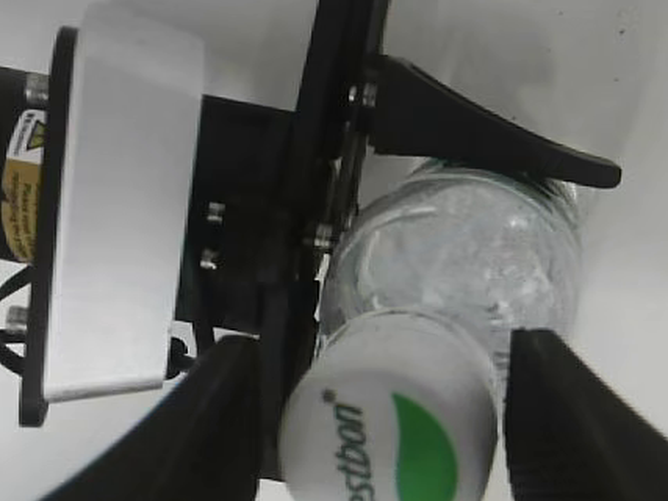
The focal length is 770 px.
Operator: The gripper tips — how far from the cap at pixel (388,457)? Use millimetres.
Robot: 16 mm
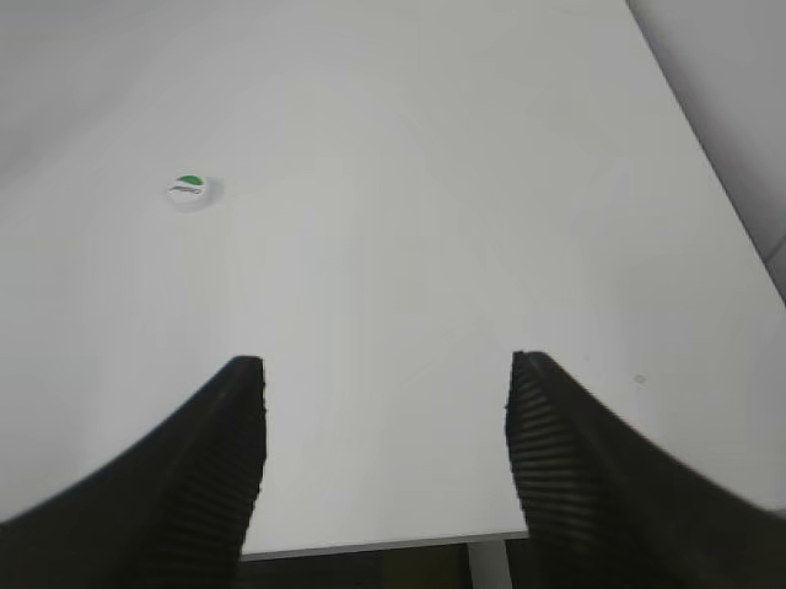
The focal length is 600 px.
Operator: The gripper tips — how far from the cap at pixel (188,192)? Use millimetres.
Robot: 391 mm
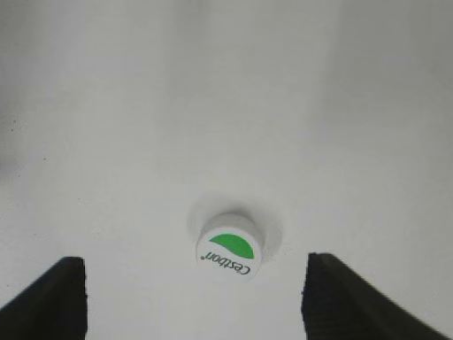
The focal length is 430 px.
Operator: The gripper tips — how far from the cap? Use millimetres.
Robot: 68 mm
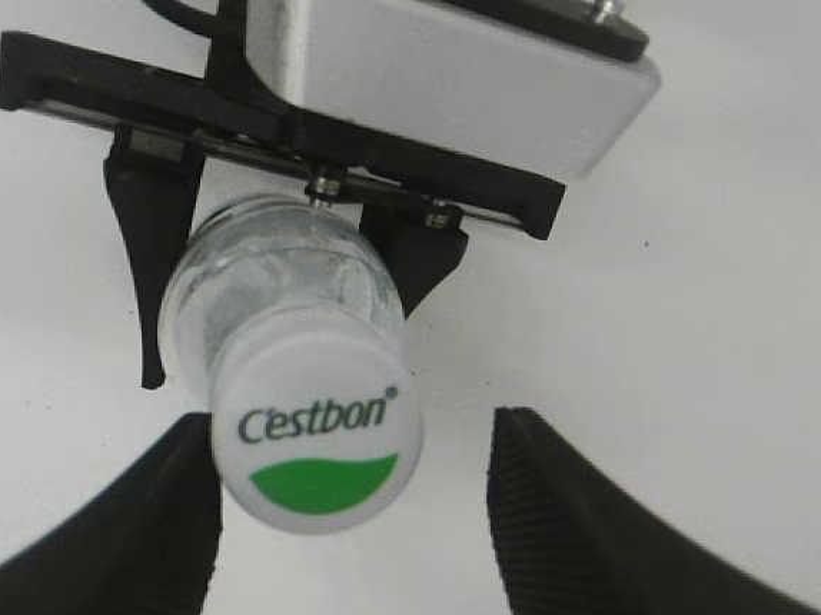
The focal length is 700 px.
Operator: The gripper tips — how far from the cap at pixel (318,445)? Use millimetres.
Robot: 24 mm
